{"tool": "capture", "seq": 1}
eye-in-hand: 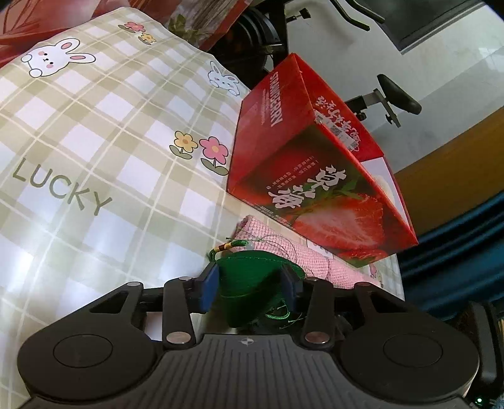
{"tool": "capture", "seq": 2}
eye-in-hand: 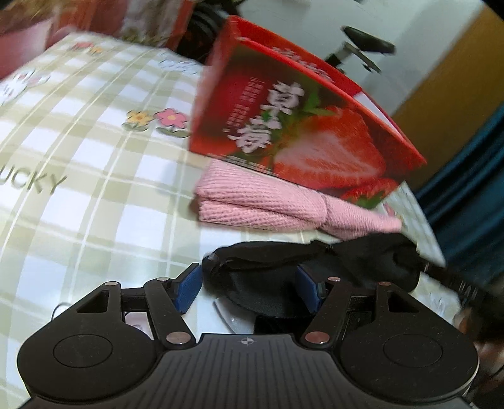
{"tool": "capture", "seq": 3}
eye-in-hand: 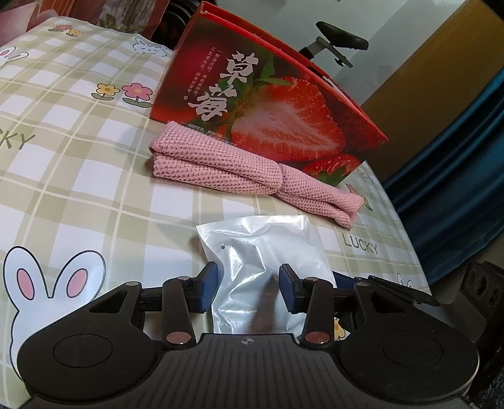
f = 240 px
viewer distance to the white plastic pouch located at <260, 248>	17.3cm
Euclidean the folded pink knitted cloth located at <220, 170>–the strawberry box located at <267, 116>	9.2cm
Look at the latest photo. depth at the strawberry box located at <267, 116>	24.8cm
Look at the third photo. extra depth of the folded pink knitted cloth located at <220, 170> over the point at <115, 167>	4.1cm
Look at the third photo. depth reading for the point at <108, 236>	13.9cm
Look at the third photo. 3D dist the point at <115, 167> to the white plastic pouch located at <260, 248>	13.6cm
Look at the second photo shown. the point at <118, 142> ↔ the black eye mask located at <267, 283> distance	18.8cm
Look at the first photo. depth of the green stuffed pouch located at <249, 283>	14.9cm
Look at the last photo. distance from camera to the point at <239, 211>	22.5cm
